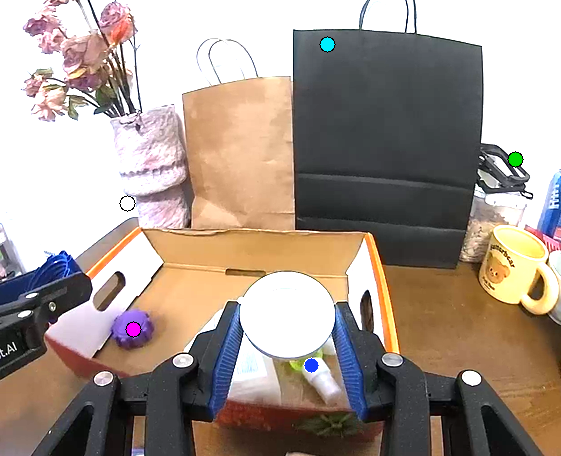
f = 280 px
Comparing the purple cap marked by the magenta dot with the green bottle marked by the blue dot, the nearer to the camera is the green bottle.
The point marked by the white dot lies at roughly 62.2 cm from the camera.
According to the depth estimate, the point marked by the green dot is 35.0 cm from the camera.
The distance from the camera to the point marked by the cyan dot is 28.2 cm.
